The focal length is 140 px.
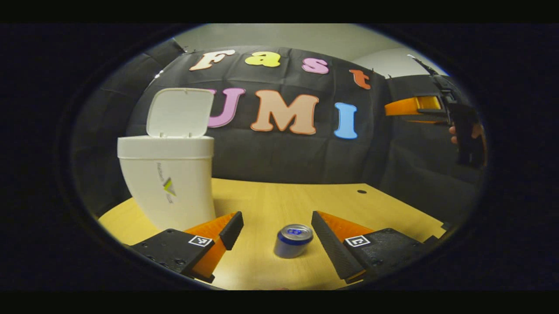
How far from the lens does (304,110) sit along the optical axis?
28.54 inches

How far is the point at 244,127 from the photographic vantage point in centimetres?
71.0

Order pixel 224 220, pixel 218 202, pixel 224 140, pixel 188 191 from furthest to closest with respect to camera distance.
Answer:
pixel 224 140 > pixel 218 202 > pixel 188 191 > pixel 224 220

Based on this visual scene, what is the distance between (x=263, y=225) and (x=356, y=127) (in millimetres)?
811

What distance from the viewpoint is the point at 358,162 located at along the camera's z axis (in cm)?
79.8

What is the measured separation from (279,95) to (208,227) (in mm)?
767

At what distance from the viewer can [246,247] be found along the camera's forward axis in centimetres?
27.2

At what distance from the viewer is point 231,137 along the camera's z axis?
0.716m

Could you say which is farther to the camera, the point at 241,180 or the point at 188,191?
the point at 241,180

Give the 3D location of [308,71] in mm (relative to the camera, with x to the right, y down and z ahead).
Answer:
(190, -656, 727)

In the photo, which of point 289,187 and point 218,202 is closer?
point 218,202

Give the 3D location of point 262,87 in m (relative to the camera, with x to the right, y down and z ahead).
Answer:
(-0.095, -0.459, 0.683)

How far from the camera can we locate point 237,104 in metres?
0.675

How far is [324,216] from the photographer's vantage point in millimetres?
125

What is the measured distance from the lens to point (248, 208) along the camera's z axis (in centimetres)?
47.0

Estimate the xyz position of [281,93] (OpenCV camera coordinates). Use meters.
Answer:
(0.014, -0.421, 0.700)

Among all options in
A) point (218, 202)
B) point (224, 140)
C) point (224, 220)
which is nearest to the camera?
point (224, 220)

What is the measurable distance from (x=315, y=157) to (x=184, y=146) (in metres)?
0.684

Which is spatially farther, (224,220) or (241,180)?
(241,180)

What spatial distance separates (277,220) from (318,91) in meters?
0.801

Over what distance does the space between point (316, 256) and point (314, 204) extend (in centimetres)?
31.1

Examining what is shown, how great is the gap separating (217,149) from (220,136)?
8.7 cm

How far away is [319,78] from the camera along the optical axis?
0.730 meters
